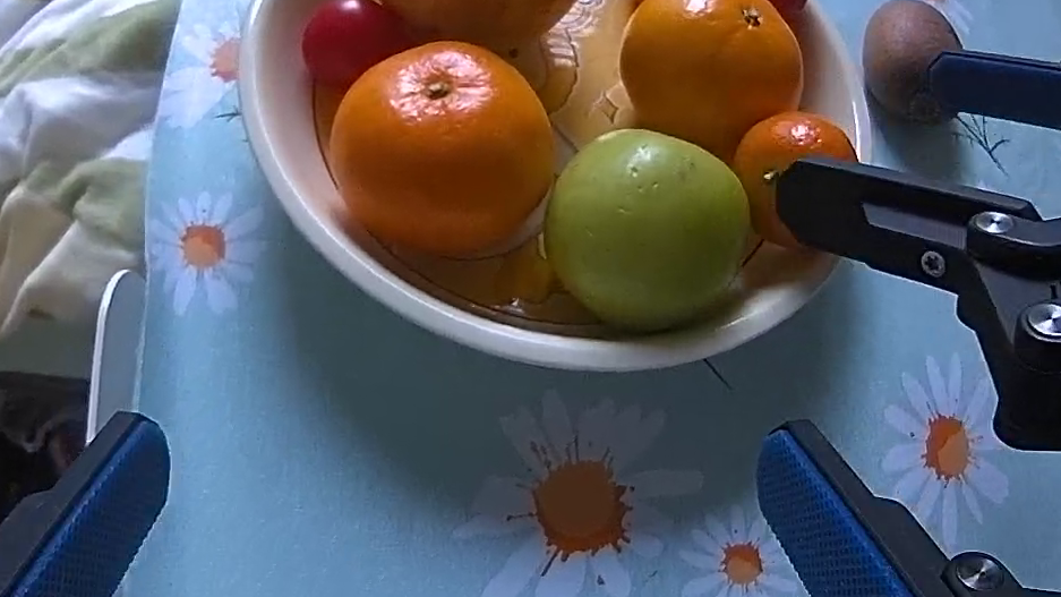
If the rule is 'grab the kiwi unless it is closer to the camera than the green apple', should the kiwi be grabbed? Answer: yes
To stack the green apple on top of the red fruit near x=348, y=36, which way across the picture must the green apple be moved, left or right? Answer: left
Suppose a sound pulse were emitted from the camera. Which would it hit sooner, the green apple or the kiwi? Answer: the green apple
In a photo editor, should I drag the red fruit near x=348, y=36 right or left to bring it horizontally closer to the kiwi? Answer: right
As a diptych made by cutting this image in two, which panel shows the part of the bowl near x=279, y=102, left or right? Answer: left
A pointer held at the green apple should indicate the kiwi. Which way in the image does it aim horizontally, right or left? Answer: right
